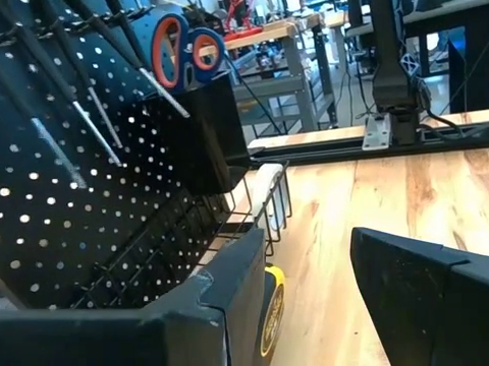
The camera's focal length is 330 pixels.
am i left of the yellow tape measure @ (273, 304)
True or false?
false

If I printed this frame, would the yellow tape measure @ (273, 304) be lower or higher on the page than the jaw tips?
lower

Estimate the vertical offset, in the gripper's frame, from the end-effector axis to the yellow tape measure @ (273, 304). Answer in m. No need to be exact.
down: 0.13 m

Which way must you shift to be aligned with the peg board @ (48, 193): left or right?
left

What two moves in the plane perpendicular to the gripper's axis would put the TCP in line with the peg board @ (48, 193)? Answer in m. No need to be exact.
left: 0.22 m / down: 0.05 m

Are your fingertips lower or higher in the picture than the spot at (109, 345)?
higher

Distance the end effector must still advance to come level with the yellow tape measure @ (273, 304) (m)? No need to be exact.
0.12 m

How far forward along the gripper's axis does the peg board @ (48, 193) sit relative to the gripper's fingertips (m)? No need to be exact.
0.17 m

